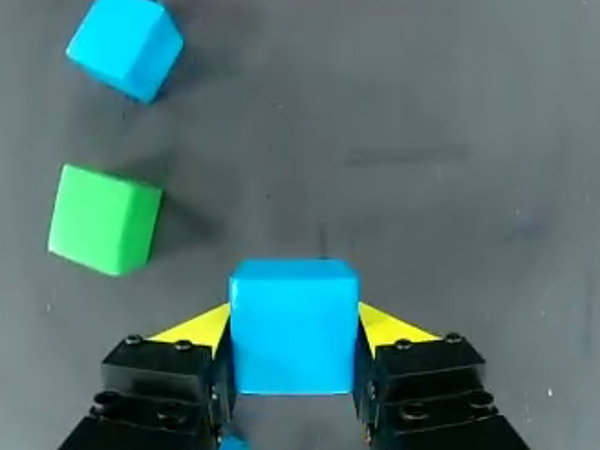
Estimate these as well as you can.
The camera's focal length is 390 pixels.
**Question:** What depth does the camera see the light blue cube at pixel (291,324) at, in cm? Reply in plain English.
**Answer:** The depth is 8.5 cm.

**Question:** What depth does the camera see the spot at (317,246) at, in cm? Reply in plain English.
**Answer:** The depth is 14.5 cm.

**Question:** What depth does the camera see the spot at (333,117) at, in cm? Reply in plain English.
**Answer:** The depth is 14.3 cm.

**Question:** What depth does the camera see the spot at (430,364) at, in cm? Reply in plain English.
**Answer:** The depth is 6.9 cm.

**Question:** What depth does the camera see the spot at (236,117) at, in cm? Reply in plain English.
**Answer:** The depth is 14.2 cm.

